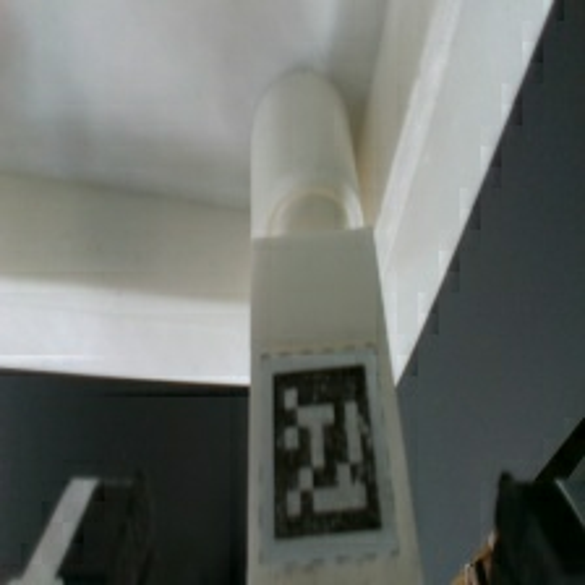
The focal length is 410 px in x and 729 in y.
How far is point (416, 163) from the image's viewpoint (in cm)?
11.2

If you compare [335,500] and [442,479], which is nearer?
[335,500]

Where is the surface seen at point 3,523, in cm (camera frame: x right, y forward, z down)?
(-18.1, 25.5, 8.2)

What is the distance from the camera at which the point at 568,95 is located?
0.14 metres

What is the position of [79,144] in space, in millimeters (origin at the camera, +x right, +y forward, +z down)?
(-70, 134, -26)

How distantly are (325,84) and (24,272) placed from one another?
96 millimetres

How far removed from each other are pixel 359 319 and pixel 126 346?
84mm

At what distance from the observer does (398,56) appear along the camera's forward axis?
10.9 cm

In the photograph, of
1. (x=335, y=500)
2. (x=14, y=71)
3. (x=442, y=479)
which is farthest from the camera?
(x=442, y=479)

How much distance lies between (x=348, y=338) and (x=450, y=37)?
0.05 metres

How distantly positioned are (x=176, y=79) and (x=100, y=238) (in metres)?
0.04

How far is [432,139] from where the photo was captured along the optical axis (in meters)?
0.11

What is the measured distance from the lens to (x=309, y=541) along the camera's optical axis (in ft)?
0.26

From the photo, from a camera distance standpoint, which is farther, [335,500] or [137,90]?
[137,90]

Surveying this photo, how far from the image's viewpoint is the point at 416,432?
23.9 centimetres

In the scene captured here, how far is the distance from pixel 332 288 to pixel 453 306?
11.2 cm

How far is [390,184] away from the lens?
0.11m

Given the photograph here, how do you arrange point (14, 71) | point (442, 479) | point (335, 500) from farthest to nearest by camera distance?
point (442, 479), point (14, 71), point (335, 500)

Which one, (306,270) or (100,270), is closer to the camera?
(306,270)

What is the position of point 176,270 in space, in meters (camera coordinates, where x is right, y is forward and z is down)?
(-0.039, 0.134, -0.003)

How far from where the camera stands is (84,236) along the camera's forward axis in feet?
0.43

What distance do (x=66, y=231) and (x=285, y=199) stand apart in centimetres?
7.3

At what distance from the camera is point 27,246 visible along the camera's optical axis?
5.00 inches
